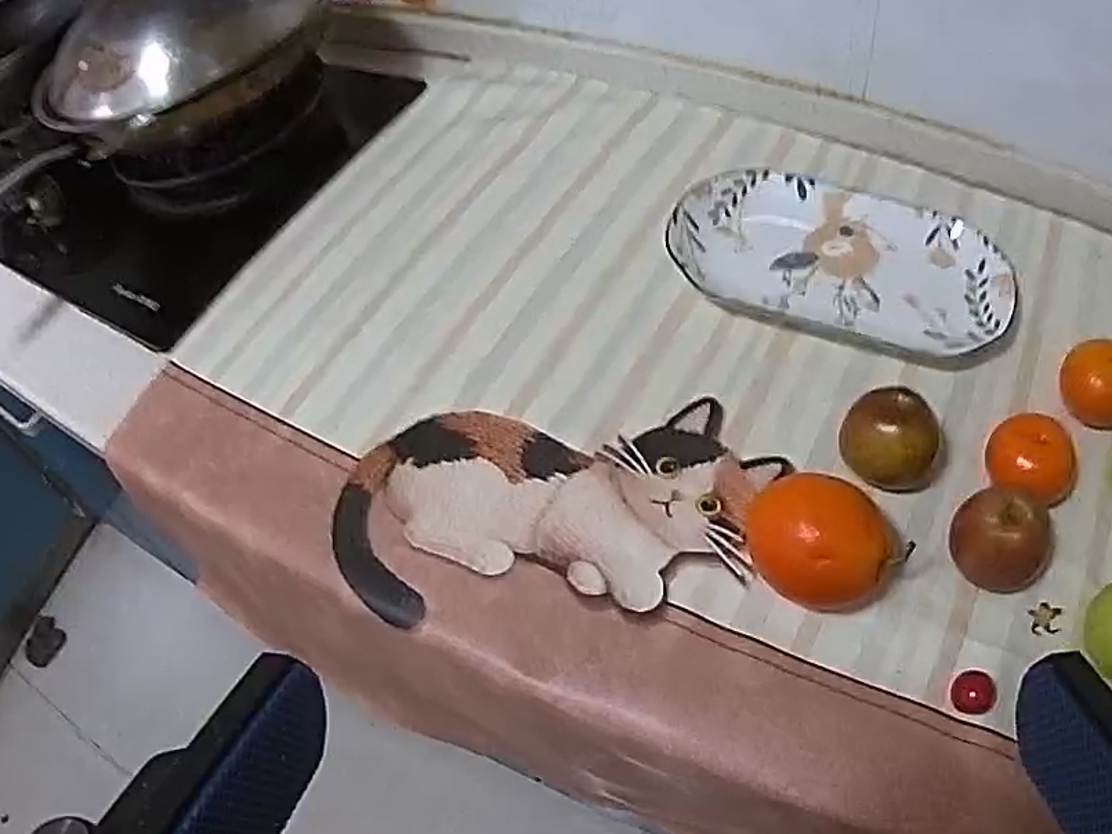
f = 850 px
Would a person facing the camera see the wok to the right of the big orange at (821, 541)?
Options: yes | no
yes
Suppose the wok and the big orange at (821, 541) trade spots. Would the wok then be the one farther right in the image?
Options: yes | no
yes
